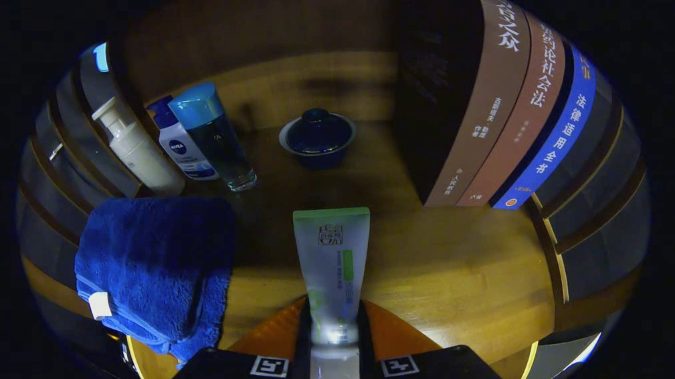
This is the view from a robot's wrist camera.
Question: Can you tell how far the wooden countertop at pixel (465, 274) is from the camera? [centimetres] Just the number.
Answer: 15.3

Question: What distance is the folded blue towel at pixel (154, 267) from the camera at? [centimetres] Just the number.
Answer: 10.6

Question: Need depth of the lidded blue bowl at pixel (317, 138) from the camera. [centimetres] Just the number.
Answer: 19.7

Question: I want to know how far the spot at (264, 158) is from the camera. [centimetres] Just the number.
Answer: 25.9

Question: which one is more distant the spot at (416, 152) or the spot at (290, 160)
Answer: spot at (290, 160)

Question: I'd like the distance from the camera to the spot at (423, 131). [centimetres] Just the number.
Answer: 18.7

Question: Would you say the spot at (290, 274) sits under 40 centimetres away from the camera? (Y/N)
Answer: Y

